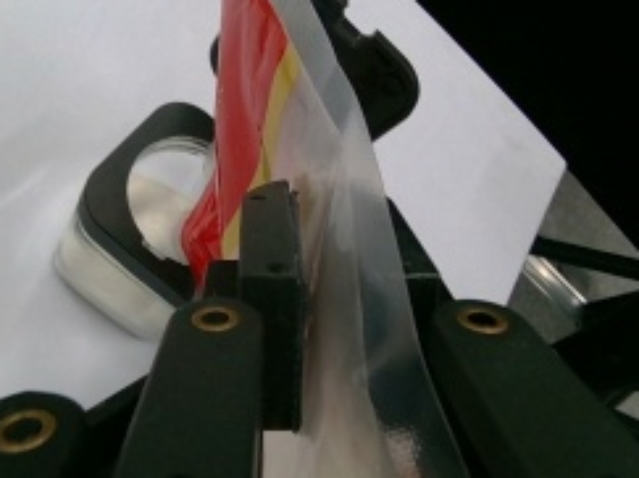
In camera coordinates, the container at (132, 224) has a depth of 207 millimetres.
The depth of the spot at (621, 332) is 531 millimetres.
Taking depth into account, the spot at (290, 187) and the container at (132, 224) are 115 millimetres apart.
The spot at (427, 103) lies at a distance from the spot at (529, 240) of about 133 millimetres.
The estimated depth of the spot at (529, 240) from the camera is 464 millimetres.
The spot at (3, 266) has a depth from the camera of 251 millimetres.
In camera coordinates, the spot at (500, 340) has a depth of 73 millimetres.
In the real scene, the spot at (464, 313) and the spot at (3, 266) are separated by 239 millimetres, point to point.
